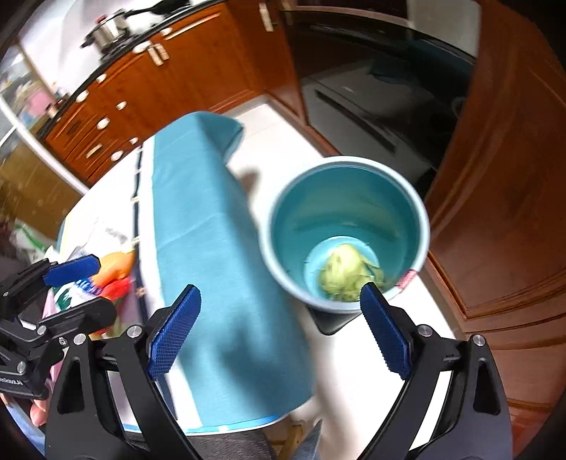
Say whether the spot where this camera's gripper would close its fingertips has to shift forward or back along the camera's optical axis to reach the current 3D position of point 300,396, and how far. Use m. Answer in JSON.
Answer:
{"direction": "forward", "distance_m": 0.031}

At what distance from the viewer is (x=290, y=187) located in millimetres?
332

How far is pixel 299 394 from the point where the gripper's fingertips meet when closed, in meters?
0.126

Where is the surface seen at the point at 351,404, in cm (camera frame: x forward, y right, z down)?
(47.6, 22.0, 54.6)

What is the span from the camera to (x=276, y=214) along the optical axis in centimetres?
32.5

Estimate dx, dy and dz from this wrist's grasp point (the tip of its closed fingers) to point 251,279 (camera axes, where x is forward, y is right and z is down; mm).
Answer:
(96, -31, 18)

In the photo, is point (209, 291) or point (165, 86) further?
point (165, 86)

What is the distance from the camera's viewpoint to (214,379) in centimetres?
17.2

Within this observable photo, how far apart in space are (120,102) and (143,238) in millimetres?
1031

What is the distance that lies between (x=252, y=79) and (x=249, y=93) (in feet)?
0.304

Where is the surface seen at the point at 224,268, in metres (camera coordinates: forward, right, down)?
(0.227, -0.061, 0.044)

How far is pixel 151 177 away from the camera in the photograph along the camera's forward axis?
0.346 meters

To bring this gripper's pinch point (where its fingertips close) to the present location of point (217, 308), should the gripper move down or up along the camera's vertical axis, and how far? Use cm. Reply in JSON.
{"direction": "down", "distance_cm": 4.7}

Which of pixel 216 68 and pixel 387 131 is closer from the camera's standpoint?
pixel 387 131

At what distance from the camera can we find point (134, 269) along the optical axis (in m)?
0.260

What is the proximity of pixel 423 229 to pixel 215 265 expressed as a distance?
262 mm

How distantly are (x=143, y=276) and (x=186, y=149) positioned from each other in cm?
23.4

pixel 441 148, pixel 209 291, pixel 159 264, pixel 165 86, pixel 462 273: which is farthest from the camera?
pixel 165 86

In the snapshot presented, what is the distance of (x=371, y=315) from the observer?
0.304ft

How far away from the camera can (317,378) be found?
1.798ft

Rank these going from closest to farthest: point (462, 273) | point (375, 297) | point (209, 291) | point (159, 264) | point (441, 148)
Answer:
1. point (375, 297)
2. point (209, 291)
3. point (159, 264)
4. point (441, 148)
5. point (462, 273)

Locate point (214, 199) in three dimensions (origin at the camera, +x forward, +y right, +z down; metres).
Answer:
(0.278, -0.087, -0.039)

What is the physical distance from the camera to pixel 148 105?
0.863m

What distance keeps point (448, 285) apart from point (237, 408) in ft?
1.856

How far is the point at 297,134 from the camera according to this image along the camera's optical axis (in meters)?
1.008

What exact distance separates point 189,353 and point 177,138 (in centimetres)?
39.2

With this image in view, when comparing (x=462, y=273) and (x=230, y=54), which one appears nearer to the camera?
(x=462, y=273)
